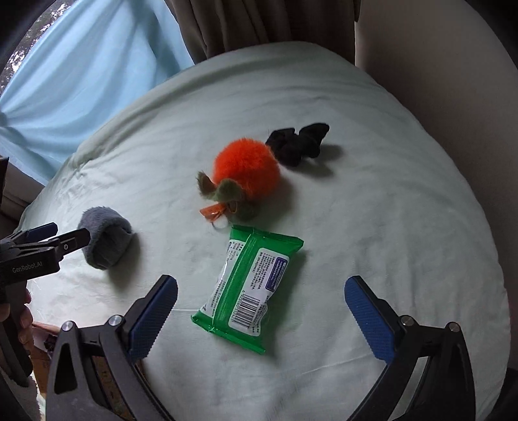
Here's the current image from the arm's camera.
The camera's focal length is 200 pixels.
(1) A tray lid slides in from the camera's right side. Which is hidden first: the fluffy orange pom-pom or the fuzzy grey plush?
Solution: The fluffy orange pom-pom
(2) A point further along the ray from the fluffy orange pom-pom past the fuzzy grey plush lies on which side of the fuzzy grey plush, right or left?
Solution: Left
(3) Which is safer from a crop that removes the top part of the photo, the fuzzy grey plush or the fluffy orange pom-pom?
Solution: The fuzzy grey plush
